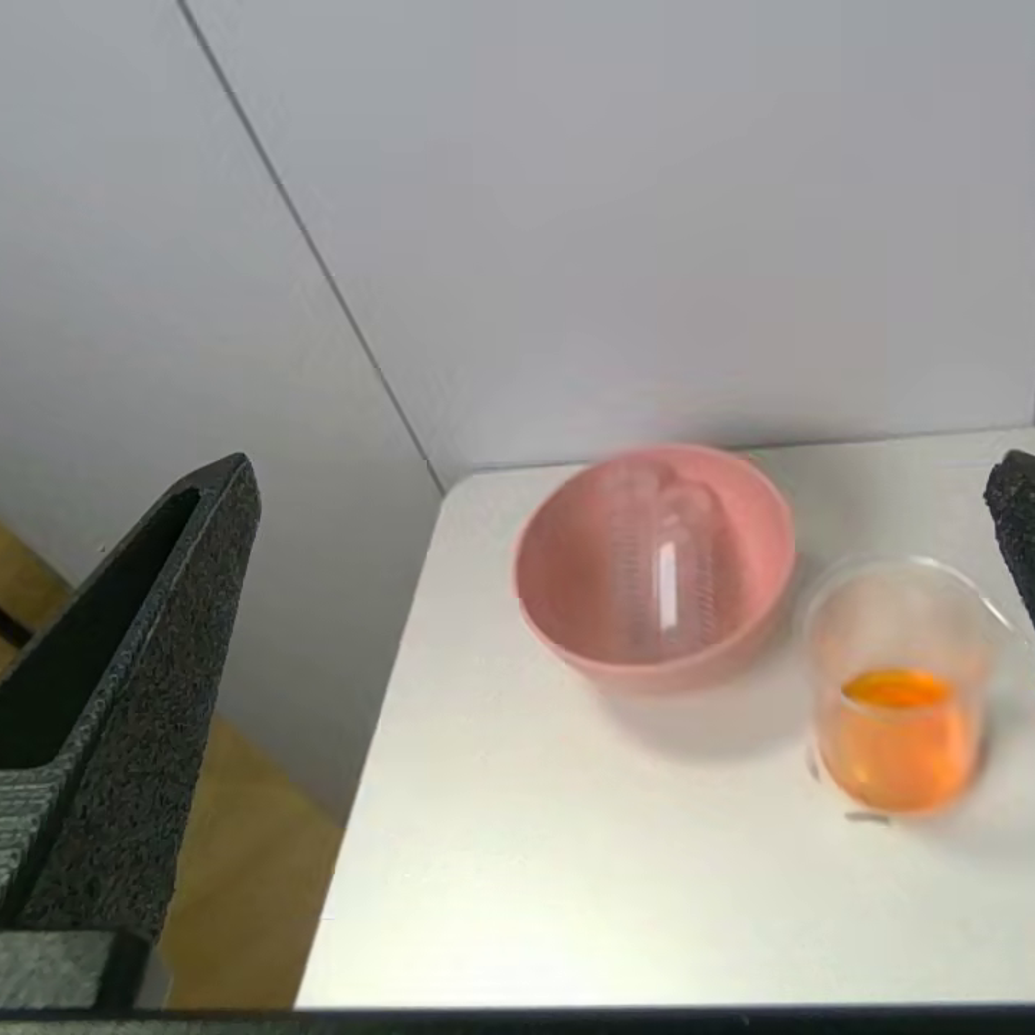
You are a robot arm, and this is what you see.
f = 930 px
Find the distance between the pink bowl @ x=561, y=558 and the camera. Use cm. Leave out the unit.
53.6
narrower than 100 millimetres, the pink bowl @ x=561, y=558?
no
